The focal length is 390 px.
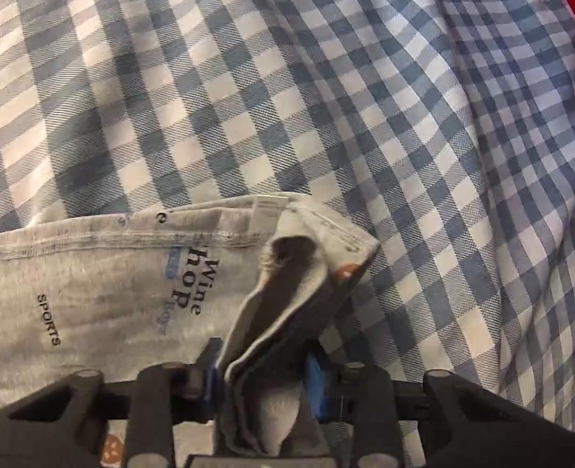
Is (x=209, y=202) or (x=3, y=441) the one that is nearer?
(x=3, y=441)

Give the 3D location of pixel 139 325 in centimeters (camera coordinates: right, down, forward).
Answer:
(-7.3, 4.5, 18.2)

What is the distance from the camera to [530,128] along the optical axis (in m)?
0.28

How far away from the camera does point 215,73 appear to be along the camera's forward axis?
8.05 inches

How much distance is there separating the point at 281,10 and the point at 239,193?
4.96 inches

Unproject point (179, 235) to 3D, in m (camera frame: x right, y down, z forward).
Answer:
(-0.053, 0.001, 0.189)

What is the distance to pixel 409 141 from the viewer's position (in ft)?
0.76

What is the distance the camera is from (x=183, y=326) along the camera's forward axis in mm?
186

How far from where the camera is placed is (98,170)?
0.18 meters

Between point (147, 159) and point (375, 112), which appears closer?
point (147, 159)

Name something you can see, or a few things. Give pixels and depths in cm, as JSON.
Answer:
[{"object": "blue checked sheet", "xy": [206, 73], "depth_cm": 20.4}]

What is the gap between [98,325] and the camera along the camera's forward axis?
17.5 centimetres

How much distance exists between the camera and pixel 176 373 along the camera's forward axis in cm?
9.8

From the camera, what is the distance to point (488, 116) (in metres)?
0.26

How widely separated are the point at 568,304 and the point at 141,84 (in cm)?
35.4

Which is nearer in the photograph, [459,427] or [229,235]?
[459,427]

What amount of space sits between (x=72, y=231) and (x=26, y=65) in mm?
111
